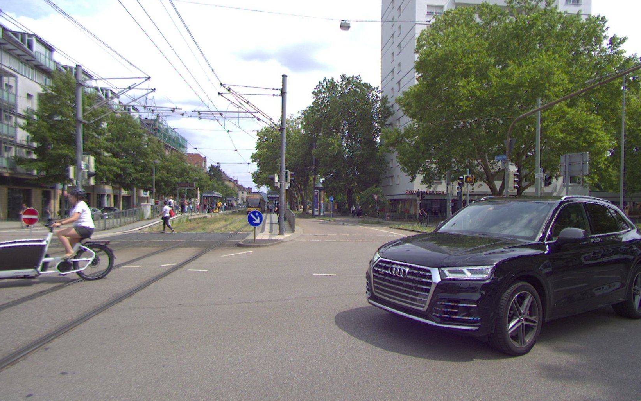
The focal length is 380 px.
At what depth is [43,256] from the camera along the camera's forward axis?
683 centimetres

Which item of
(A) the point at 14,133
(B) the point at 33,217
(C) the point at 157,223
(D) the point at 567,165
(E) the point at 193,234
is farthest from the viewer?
(A) the point at 14,133

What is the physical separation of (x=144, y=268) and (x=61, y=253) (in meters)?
1.61

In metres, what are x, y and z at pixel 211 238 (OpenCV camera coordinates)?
(-4.42, 1.48, 15.50)

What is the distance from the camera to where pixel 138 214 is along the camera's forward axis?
2831 centimetres

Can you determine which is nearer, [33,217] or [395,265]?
[395,265]

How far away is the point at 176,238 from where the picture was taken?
15.4 metres

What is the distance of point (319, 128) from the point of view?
2327 inches

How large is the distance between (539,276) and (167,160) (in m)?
69.2

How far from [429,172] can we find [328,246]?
33.8 meters

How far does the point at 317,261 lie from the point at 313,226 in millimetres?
15059

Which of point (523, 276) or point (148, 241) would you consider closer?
point (523, 276)

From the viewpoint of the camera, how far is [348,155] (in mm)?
59302

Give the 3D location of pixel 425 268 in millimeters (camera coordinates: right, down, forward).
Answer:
(1213, 756, 4457)

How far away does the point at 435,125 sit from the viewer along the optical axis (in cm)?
3454

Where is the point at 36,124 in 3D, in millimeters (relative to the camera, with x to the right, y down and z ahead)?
(-26851, -6853, 36007)

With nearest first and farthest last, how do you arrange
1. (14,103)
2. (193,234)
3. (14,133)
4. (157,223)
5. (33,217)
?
1. (33,217)
2. (193,234)
3. (157,223)
4. (14,103)
5. (14,133)

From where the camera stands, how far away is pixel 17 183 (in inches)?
1437

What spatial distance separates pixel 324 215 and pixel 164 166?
3519 cm

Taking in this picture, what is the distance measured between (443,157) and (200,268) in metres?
30.1

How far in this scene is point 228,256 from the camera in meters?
10.4

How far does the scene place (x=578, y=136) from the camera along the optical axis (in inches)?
1129

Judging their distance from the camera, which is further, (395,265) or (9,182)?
(9,182)
